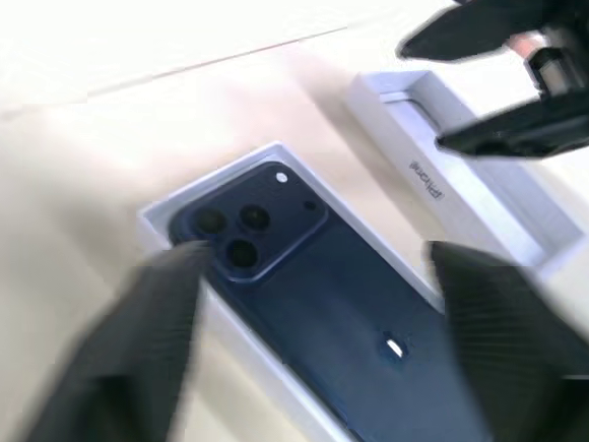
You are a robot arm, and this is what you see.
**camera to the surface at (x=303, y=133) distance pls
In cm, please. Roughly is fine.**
I'd say 25 centimeters.

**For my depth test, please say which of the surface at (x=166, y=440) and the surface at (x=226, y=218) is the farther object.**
The more distant is the surface at (x=226, y=218).

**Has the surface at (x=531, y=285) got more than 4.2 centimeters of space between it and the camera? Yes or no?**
Yes.

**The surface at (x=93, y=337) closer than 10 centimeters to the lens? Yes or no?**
Yes.

